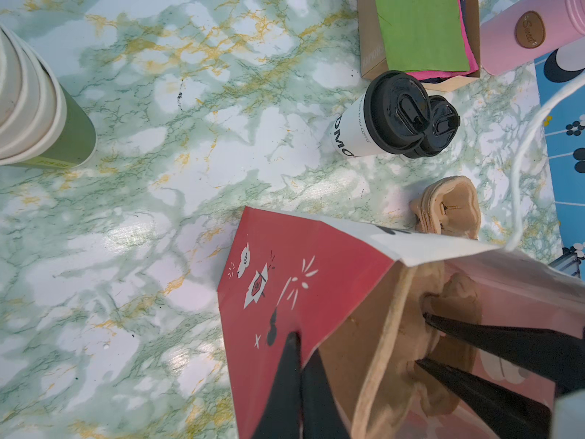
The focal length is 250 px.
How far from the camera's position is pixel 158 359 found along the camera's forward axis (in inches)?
11.96

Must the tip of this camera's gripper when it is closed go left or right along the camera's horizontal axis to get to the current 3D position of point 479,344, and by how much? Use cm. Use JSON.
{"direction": "right", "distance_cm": 11.2}

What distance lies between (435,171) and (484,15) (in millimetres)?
349

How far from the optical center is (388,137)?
0.266m

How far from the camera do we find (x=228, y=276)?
265 mm

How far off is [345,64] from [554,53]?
59.5 centimetres

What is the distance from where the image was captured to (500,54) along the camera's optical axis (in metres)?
0.447

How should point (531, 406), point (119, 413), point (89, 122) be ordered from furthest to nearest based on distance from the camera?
point (119, 413), point (89, 122), point (531, 406)

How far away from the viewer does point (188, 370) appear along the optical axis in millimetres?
316

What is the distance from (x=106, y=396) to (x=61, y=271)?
0.448ft

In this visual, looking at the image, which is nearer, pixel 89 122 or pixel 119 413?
pixel 89 122

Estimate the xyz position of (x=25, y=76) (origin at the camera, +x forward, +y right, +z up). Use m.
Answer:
(0.141, -0.154, 0.077)

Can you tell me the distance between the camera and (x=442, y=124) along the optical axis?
14.50 inches

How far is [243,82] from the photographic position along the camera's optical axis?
32.0 cm

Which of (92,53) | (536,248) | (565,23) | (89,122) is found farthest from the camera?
(536,248)

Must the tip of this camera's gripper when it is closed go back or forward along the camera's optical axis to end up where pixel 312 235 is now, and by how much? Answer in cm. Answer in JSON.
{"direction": "forward", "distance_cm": 2.1}

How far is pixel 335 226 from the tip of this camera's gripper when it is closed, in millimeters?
47

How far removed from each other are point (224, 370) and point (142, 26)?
15.89 inches

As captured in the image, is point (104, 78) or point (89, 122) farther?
point (104, 78)

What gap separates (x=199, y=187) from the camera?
1.013 feet

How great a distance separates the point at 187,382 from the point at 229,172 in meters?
0.249

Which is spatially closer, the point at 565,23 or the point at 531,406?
the point at 531,406

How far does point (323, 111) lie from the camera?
0.361 meters

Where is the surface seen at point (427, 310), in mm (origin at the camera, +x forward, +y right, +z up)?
(182, 99, -62)

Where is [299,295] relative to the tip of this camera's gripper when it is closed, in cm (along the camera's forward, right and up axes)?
(0.9, 0.2, 1.5)

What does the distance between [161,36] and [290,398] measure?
1.200 ft

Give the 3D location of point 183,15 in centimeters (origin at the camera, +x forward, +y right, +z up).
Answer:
(29.1, -13.4, 23.6)
